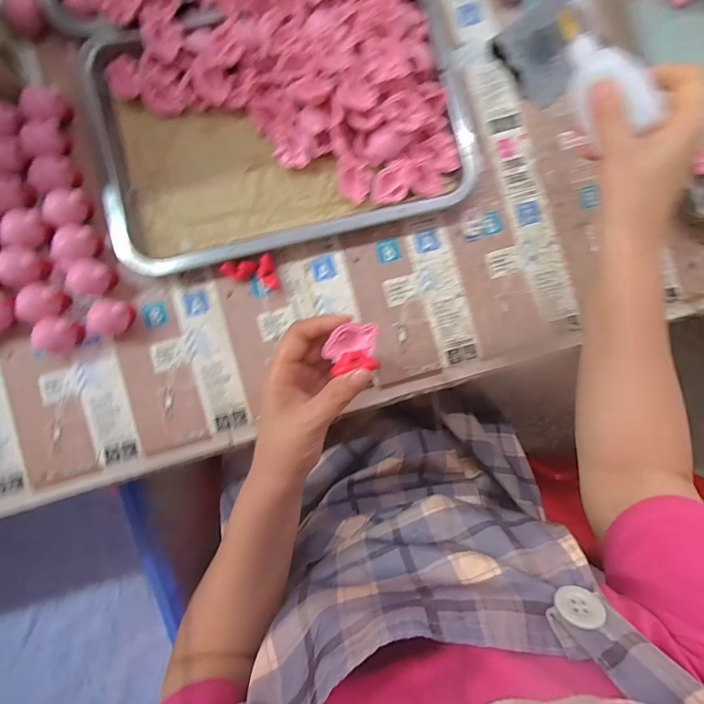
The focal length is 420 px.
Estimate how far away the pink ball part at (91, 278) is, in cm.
34.4
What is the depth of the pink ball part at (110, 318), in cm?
34.4
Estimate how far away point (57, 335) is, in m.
0.33
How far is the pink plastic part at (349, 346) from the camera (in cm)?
28.0
